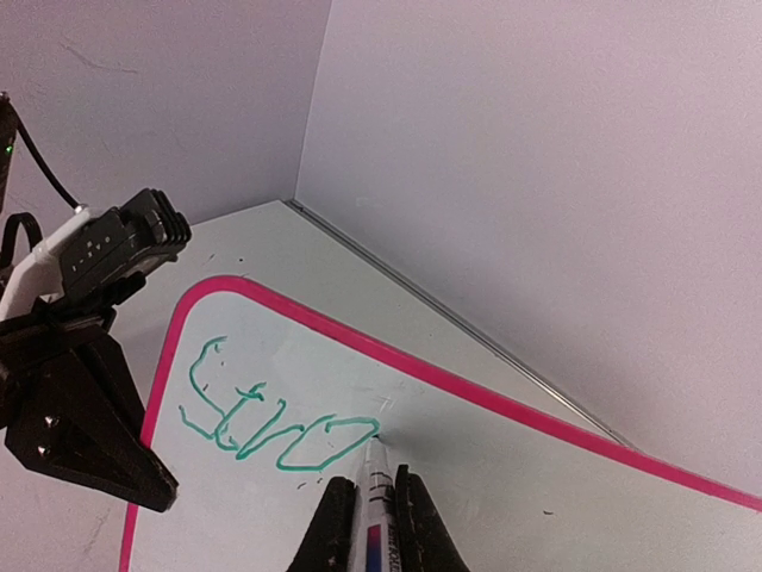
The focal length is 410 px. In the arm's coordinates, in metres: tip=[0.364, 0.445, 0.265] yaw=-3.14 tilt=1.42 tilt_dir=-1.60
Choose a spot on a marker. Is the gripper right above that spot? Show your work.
Marker: pixel (374, 553)
Where the gripper would land: (381, 492)
Gap right in the picture ≈ -0.007 m
Gap up in the picture ≈ -0.024 m
Picture right, in the arm's axes = (cos(yaw), sin(yaw)) = (cos(-3.14), sin(-3.14)) = (-1.000, -0.002)
Picture up, in the arm's axes = (-sin(yaw), cos(yaw)) = (0.002, -1.000)
Move = gap right × picture right + gap up × picture up = -0.007 × (-1.000, -0.002) + (-0.024) × (0.002, -1.000) = (0.007, 0.024) m
Goal = tip + move = (0.364, 0.445) + (0.007, 0.024) = (0.371, 0.469) m
Distance to move = √(0.007² + 0.024²) = 0.025 m
Lined up (within 0.02 m)? 0.025 ≥ 0.02, so no
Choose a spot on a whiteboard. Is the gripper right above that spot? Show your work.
Whiteboard: pixel (270, 393)
Where the gripper would land: (381, 492)
Gap right in the picture ≈ -0.035 m
Gap up in the picture ≈ 0.051 m
Picture right, in the arm's axes = (cos(yaw), sin(yaw)) = (cos(-3.14), sin(-3.14)) = (-1.000, -0.002)
Picture up, in the arm's axes = (-sin(yaw), cos(yaw)) = (0.002, -1.000)
Move = gap right × picture right + gap up × picture up = -0.035 × (-1.000, -0.002) + 0.051 × (0.002, -1.000) = (0.035, -0.051) m
Goal = tip + move = (0.364, 0.445) + (0.035, -0.051) = (0.399, 0.394) m
Distance to move = √(0.035² + (-0.051)²) = 0.062 m
Lined up (within 0.02 m)? 0.062 ≥ 0.02, so no
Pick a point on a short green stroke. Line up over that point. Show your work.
Short green stroke: pixel (266, 434)
Where the gripper would land: (381, 492)
Gap right in the picture ≈ -0.034 m
Gap up in the picture ≈ 0.041 m
Picture right, in the arm's axes = (cos(yaw), sin(yaw)) = (cos(-3.14), sin(-3.14)) = (-1.000, -0.002)
Picture up, in the arm's axes = (-sin(yaw), cos(yaw)) = (0.002, -1.000)
Move = gap right × picture right + gap up × picture up = -0.034 × (-1.000, -0.002) + 0.041 × (0.002, -1.000) = (0.034, -0.041) m
Goal = tip + move = (0.364, 0.445) + (0.034, -0.041) = (0.398, 0.404) m
Distance to move = √(0.034² + (-0.041)²) = 0.053 m
Lined up to begin with (within 0.02 m)? 0.053 ≥ 0.02, so no
